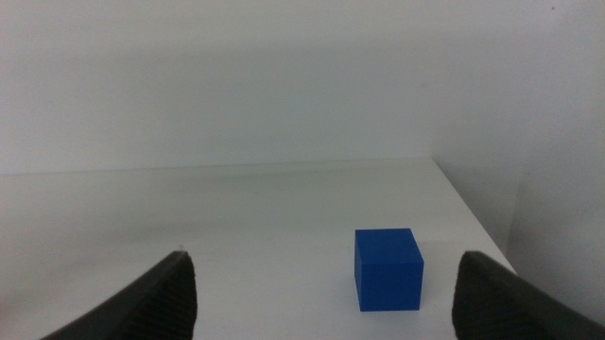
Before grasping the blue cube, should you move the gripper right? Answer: Yes
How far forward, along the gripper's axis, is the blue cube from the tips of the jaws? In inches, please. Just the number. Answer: 7.6
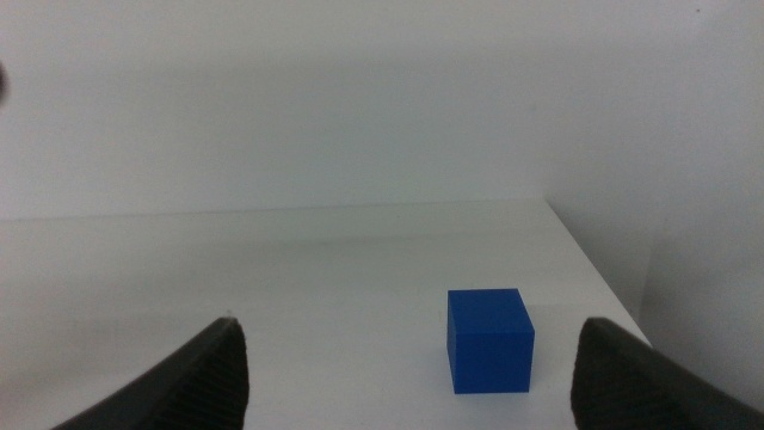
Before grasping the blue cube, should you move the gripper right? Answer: Yes
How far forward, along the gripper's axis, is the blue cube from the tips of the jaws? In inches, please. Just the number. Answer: 7.6
